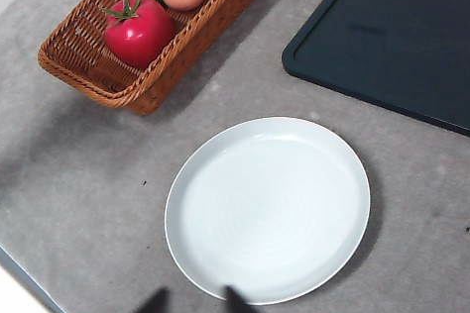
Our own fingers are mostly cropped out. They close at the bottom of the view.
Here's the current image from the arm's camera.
the dark flat tray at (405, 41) ahead of fingertips along the approach axis: 36.1 cm
shift to point the jaws at the dark flat tray: right: 20.6 cm, then up: 5.3 cm
sideways offset of the tomato from fingertips: left: 6.0 cm
the pale grey plate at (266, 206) from gripper fingertips: 29.8 cm
